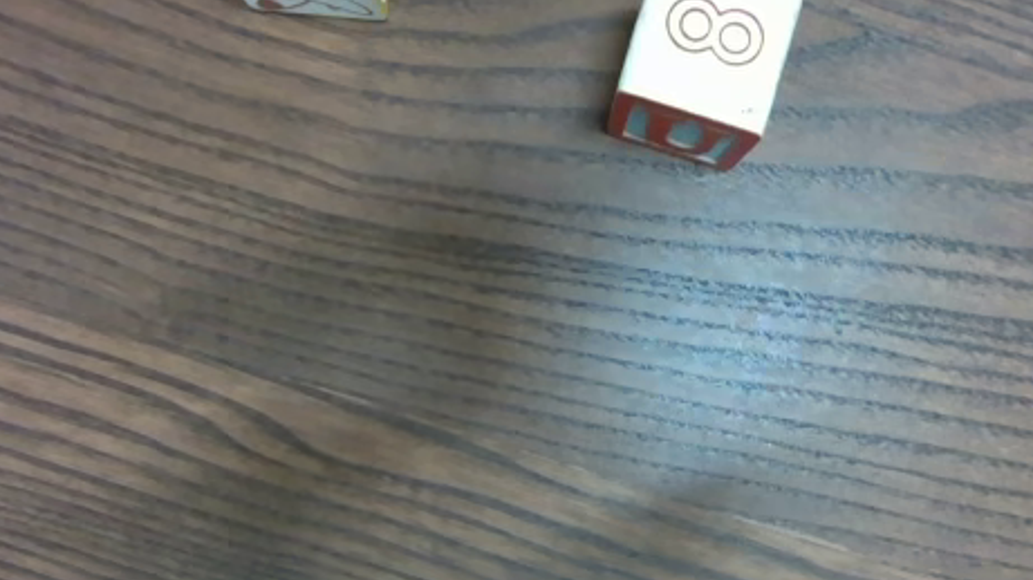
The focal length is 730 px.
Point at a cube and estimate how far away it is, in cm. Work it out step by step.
Position in the image: (713, 32)
Edges: (632, 38), (778, 82)
Apparent size = sqrt((778 - 632)**2 + (82 - 38)**2) = 152 px
Actual size ~ 2.9 cm
Distance = focal length * actual size / apparent size = 730 * 2.9 / 152 = 13.9 cm
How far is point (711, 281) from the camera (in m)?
0.172
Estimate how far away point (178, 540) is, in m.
0.168
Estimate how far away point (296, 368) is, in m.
0.168
